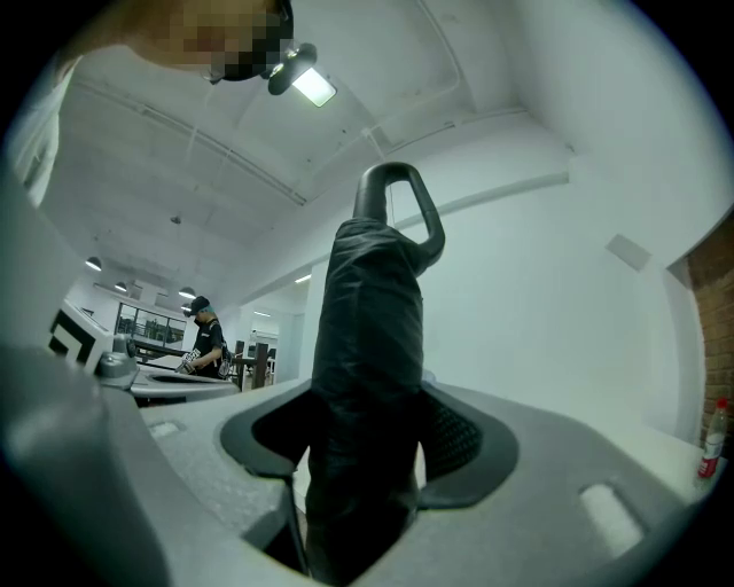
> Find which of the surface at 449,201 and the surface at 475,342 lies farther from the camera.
surface at 449,201
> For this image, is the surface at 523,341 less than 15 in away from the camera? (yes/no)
no
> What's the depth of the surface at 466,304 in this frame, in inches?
34.1
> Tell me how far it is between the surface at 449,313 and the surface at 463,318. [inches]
3.4
